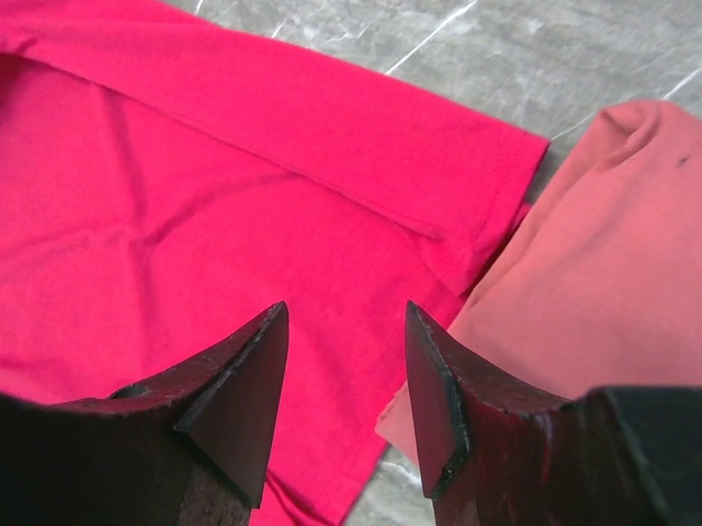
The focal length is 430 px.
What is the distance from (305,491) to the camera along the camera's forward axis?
272 mm

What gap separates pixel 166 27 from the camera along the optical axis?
0.288 m

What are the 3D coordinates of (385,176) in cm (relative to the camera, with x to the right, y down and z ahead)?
(1.5, -4.9, 25.2)

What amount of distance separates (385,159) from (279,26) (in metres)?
0.120

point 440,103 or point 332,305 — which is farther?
point 332,305

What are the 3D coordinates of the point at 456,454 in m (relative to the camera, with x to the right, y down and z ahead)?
(0.015, 0.031, 0.068)

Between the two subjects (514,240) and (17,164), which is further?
(17,164)

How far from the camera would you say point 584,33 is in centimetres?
23.6

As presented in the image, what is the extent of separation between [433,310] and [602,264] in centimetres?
9.4

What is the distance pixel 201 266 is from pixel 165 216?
0.045 meters

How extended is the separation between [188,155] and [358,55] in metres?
0.132

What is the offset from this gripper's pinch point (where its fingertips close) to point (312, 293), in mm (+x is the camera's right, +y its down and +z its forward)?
(-25, 2, 124)

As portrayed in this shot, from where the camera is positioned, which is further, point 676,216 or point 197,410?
point 676,216

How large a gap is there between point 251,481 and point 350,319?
0.167 m

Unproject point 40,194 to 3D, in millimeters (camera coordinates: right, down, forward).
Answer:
(-247, -51, 329)

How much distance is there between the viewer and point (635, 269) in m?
0.187

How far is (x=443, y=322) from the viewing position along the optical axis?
251 millimetres

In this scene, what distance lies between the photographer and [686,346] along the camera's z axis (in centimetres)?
18.3

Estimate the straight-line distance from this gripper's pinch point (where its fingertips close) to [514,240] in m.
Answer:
0.114

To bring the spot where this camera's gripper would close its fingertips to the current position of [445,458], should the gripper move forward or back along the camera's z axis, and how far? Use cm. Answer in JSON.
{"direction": "back", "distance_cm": 7.4}

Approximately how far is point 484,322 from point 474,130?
107 millimetres

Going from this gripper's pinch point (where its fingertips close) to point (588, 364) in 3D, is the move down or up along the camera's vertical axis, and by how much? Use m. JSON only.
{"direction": "down", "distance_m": 0.028}

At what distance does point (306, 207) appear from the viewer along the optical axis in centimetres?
27.4

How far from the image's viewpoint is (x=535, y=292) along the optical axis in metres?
0.200

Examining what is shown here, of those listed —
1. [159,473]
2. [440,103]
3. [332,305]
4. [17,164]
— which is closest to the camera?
[159,473]

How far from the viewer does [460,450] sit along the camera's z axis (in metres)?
0.067

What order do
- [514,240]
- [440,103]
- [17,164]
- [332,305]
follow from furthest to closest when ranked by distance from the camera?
[17,164]
[332,305]
[440,103]
[514,240]
